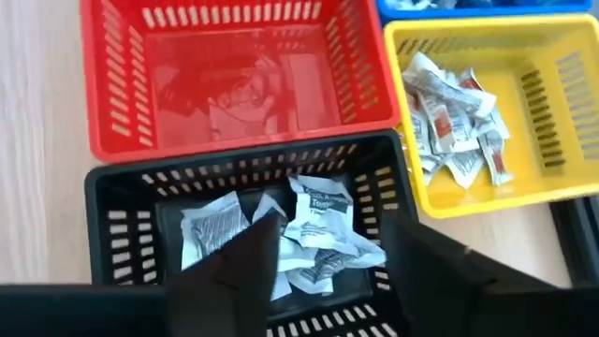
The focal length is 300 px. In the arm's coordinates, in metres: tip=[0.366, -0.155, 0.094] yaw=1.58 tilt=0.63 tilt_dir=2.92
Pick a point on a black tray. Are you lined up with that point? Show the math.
Black tray: pixel (123, 200)
Where the gripper would land if lowered straight down: (300, 231)
Gap right in the image ≈ -0.093 m
Gap up in the image ≈ 0.013 m
Image right, in the arm's axes = (cos(yaw), sin(yaw)) = (cos(1.58), sin(1.58)) = (-0.009, 1.000)
Image up, in the arm's axes = (-sin(yaw), cos(yaw)) = (-1.000, -0.009)
Move = gap right × image right + gap up × image up = -0.093 × (-0.009, 1.000) + 0.013 × (-1.000, -0.009) = (-0.012, -0.093) m
Goal = tip + move = (0.366, -0.155) + (-0.012, -0.093) = (0.354, -0.248) m
Length of the move = √((-0.012)² + (-0.093)²) = 0.094 m
Lined up (within 0.02 m)? 0.094 ≥ 0.02, so no
